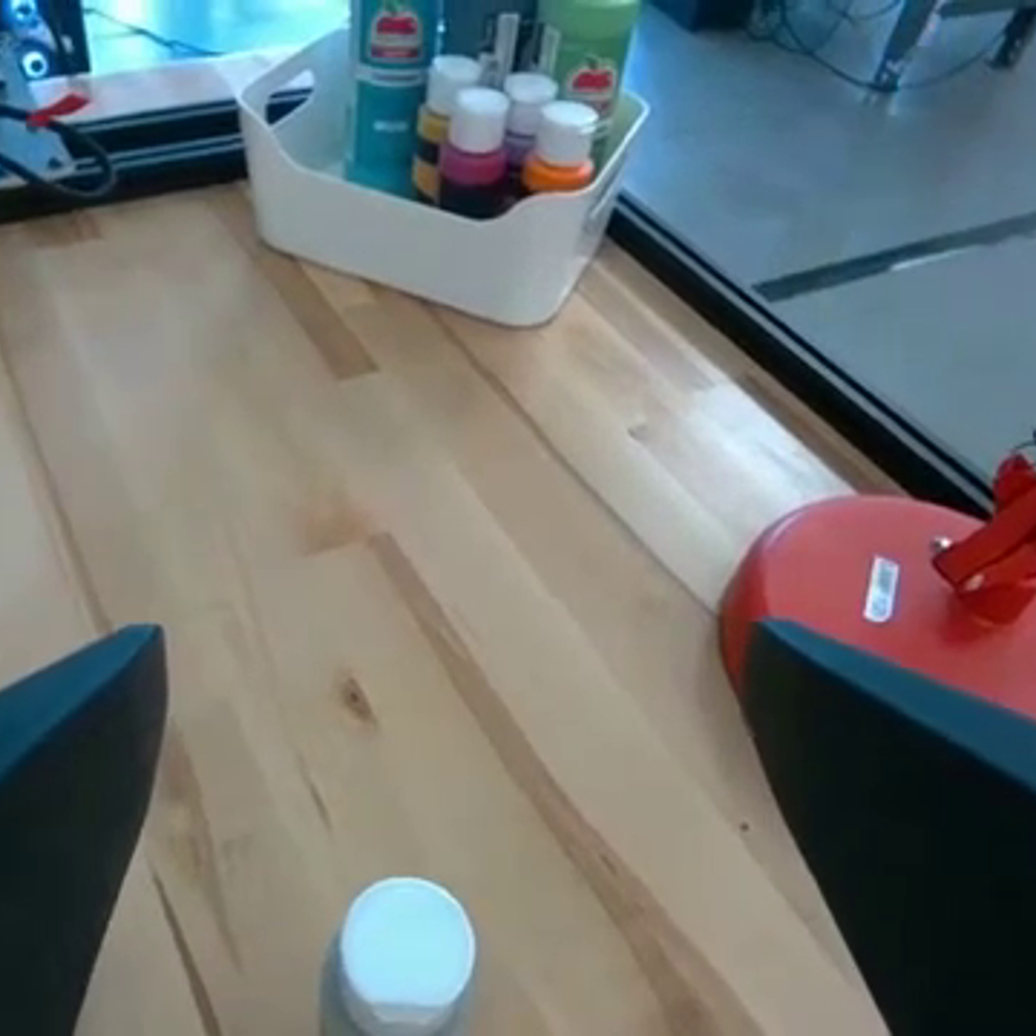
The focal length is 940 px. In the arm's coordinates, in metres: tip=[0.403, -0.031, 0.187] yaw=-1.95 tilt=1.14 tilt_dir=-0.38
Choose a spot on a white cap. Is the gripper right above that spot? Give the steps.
White cap: at (410, 939)
Going straight down, the gripper lands at: (442, 971)
Offset right in the picture ~ -0.006 m
Offset up in the picture ~ 0.005 m
Picture right, in the arm's axes = (cos(yaw), sin(yaw)) = (cos(-1.95), sin(-1.95)) = (-0.370, -0.929)
Picture up, in the arm's axes = (-sin(yaw), cos(yaw)) = (0.929, -0.370)
Move = offset right * picture right + offset up * picture up = -0.006 * (-0.370, -0.929) + 0.005 * (0.929, -0.370) = (0.007, 0.004) m
Goal = tip + move = (0.403, -0.031) + (0.007, 0.004) = (0.410, -0.027) m
Length of the move = sqrt(0.007**2 + 0.004**2) = 0.008 m
Lined up (within 0.02 m)? 0.008 < 0.02, so yes
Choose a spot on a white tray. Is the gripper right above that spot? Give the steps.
White tray: at (493, 269)
Going straight down, the gripper lands at: (442, 971)
Offset right in the picture ~ 0.041 m
Offset up in the picture ~ 0.352 m
Picture right, in the arm's axes = (cos(yaw), sin(yaw)) = (cos(-1.95), sin(-1.95)) = (-0.370, -0.929)
Picture up, in the arm's axes = (-sin(yaw), cos(yaw)) = (0.929, -0.370)
Move = offset right * picture right + offset up * picture up = 0.041 * (-0.370, -0.929) + 0.352 * (0.929, -0.370) = (0.312, -0.168) m
Goal = tip + move = (0.403, -0.031) + (0.312, -0.168) = (0.715, -0.199) m
Length of the move = sqrt(0.312**2 + (-0.168)**2) = 0.354 m
Lined up (within 0.02 m)? 0.354 >= 0.02, so no
